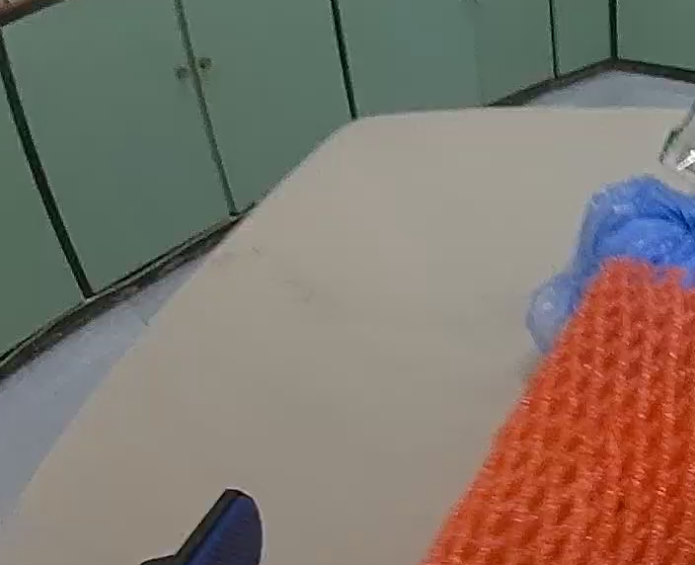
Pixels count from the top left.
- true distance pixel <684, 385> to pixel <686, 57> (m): 2.43
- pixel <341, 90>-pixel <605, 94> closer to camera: pixel <341, 90>
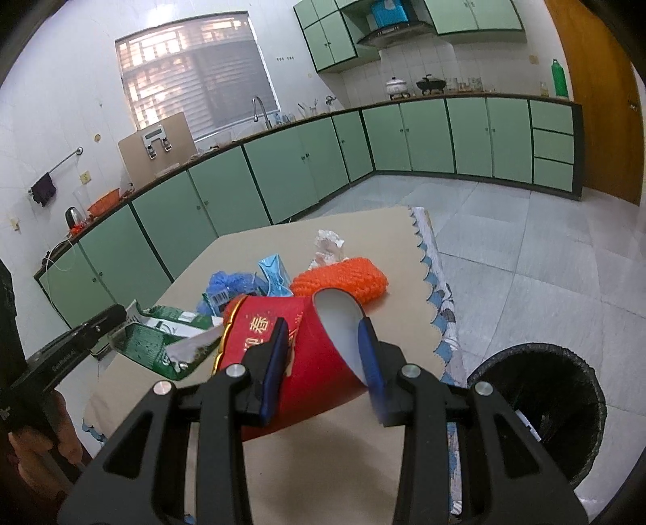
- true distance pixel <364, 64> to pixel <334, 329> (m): 3.18
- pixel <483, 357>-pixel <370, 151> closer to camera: pixel <483, 357>
